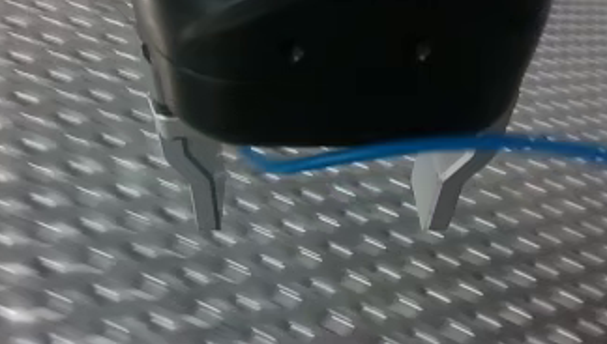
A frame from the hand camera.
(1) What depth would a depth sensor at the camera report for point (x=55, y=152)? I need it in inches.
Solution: Roughly 8.2 inches.
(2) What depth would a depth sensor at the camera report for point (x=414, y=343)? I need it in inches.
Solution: Roughly 7.6 inches.
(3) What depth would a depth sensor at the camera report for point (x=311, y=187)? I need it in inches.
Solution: Roughly 9.2 inches.
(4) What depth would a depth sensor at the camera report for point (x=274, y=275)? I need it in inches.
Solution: Roughly 7.7 inches.
